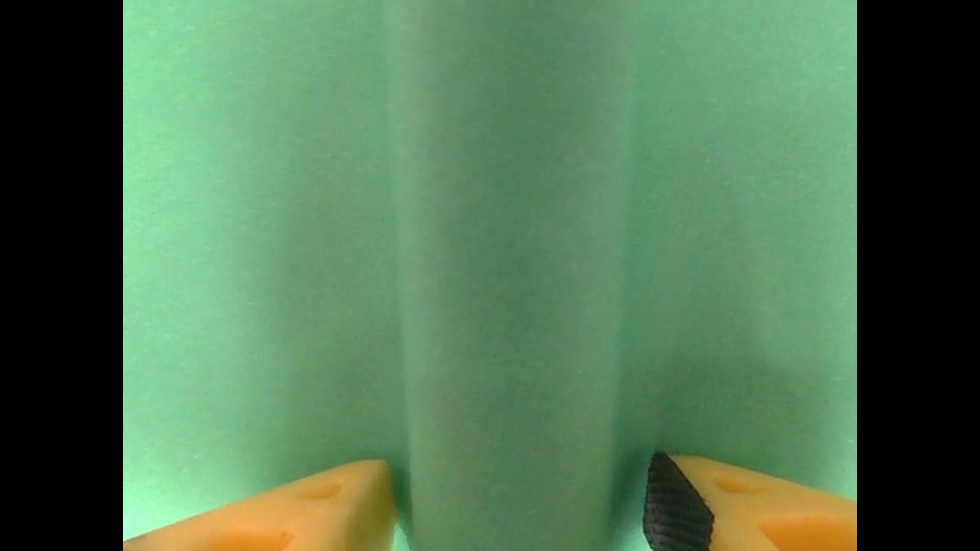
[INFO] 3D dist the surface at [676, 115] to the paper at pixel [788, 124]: 1.4 cm
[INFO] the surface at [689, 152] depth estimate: 7.4 cm
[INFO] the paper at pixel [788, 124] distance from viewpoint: 7.2 cm
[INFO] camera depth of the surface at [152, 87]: 8.1 cm
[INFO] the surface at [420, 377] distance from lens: 8.5 cm
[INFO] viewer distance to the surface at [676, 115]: 7.6 cm
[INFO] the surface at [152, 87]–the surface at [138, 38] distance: 0.6 cm
